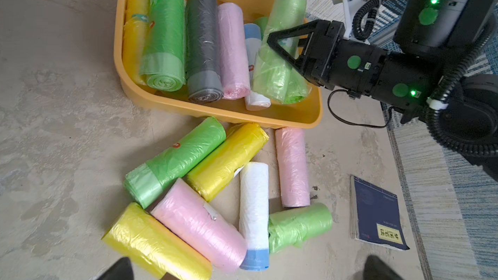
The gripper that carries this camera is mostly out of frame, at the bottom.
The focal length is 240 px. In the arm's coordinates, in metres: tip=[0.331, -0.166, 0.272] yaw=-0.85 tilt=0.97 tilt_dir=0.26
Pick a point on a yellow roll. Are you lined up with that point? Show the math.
Yellow roll: pixel (138, 237)
Spot straight below the gripper: (146, 241)
Gap right in the picture ≈ -0.009 m
Gap up in the picture ≈ 0.004 m
Picture right, in the arm's axes = (cos(yaw), sin(yaw)) = (cos(-0.85), sin(-0.85)) = (0.660, -0.751)
Picture up, in the arm's axes = (-sin(yaw), cos(yaw)) = (0.751, 0.660)
Move = gap right × picture right + gap up × picture up = -0.009 × (0.660, -0.751) + 0.004 × (0.751, 0.660) = (-0.003, 0.009) m
Target = tip + move = (0.331, -0.166) + (-0.003, 0.009) = (0.328, -0.157) m
Length of the move = √((-0.003)² + 0.009²) = 0.009 m
Lined up (within 0.02 m)? 0.009 < 0.02, so yes
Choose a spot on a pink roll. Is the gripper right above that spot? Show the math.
Pink roll: pixel (182, 212)
Spot straight below the gripper: (146, 241)
Gap right in the picture ≈ 0.036 m
Gap up in the picture ≈ 0.030 m
Picture right, in the arm's axes = (cos(yaw), sin(yaw)) = (cos(-0.85), sin(-0.85)) = (0.660, -0.751)
Picture up, in the arm's axes = (-sin(yaw), cos(yaw)) = (0.751, 0.660)
Move = gap right × picture right + gap up × picture up = 0.036 × (0.660, -0.751) + 0.030 × (0.751, 0.660) = (0.046, -0.007) m
Target = tip + move = (0.331, -0.166) + (0.046, -0.007) = (0.377, -0.173) m
Length of the move = √(0.046² + (-0.007)²) = 0.047 m
Lined up (within 0.02 m)? 0.047 ≥ 0.02, so no
